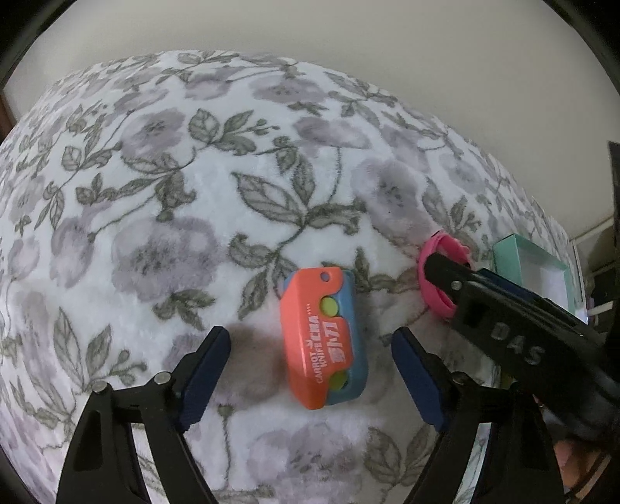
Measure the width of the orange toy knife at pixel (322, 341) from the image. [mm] 37 millimeters
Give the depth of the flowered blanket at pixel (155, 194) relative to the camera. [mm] 133 millimeters
